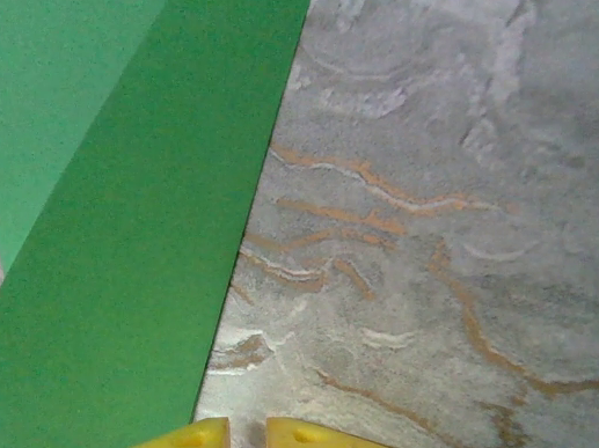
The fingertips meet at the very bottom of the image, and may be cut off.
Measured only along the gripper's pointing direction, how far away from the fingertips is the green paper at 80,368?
2.5 cm

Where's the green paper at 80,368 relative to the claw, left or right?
left

